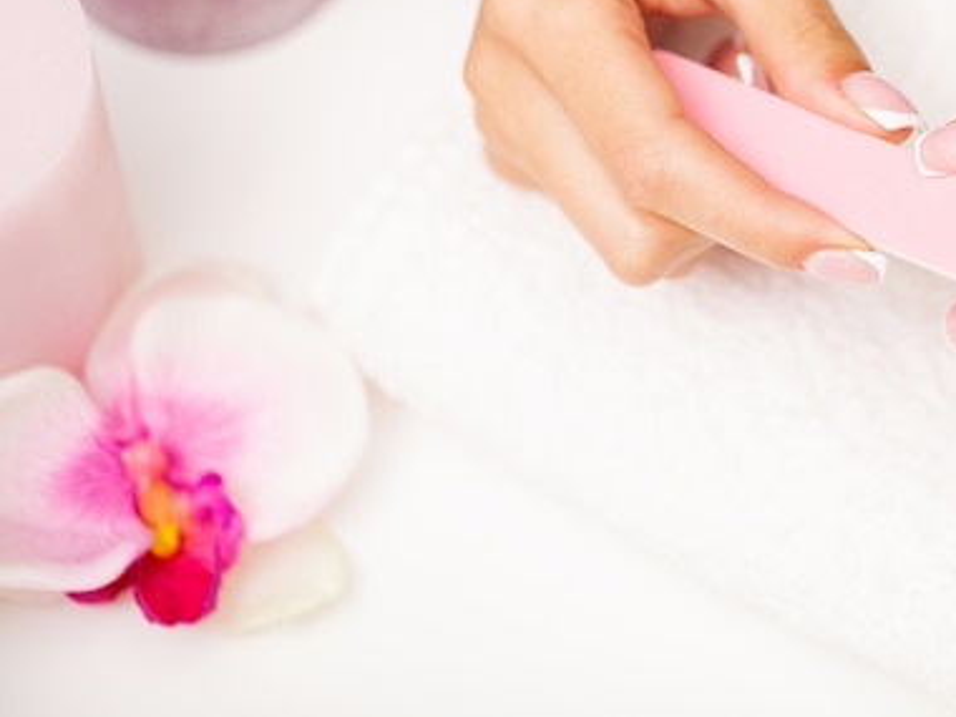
Question: Do you know how wide the orchid petal @ x=235, y=393 is, in mm?
Answer: 46 mm

Question: what depth is the orchid petal @ x=235, y=393 at
(Unit: mm)
Answer: 495 mm

